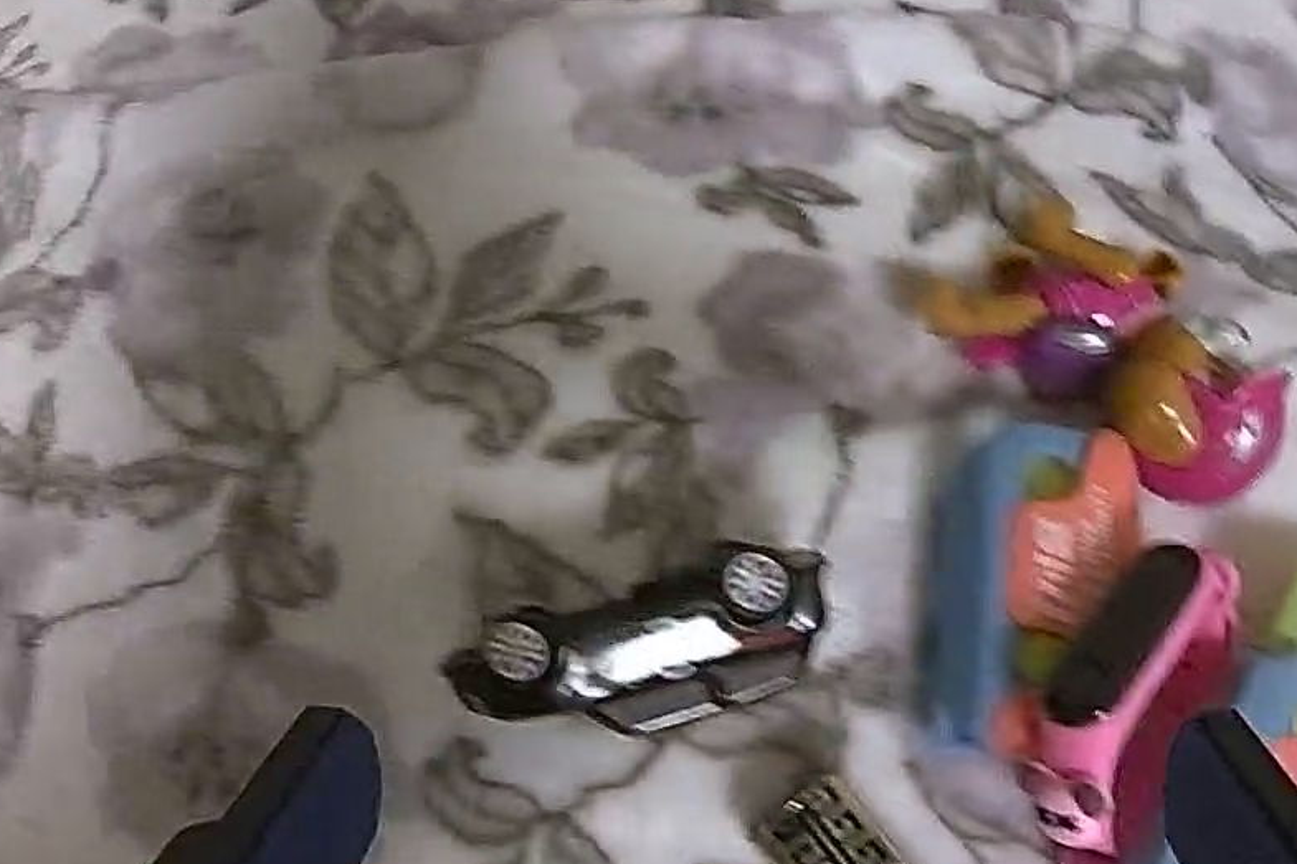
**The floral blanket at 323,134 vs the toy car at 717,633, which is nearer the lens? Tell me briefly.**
The toy car is the nearer one.

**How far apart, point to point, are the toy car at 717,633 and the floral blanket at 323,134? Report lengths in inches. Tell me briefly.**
Close to 6.5 inches.

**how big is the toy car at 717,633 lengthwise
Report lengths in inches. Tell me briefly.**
It comes to about 2.6 inches.

